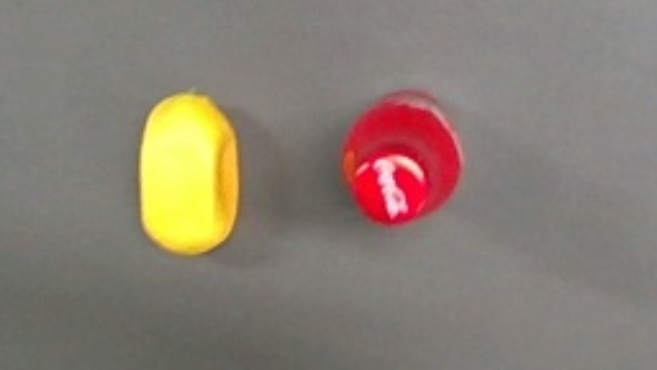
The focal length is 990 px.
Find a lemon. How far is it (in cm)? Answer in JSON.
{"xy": [188, 176], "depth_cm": 47.7}
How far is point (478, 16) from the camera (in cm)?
50.9
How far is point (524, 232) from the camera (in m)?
0.522
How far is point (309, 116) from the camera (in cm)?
51.7
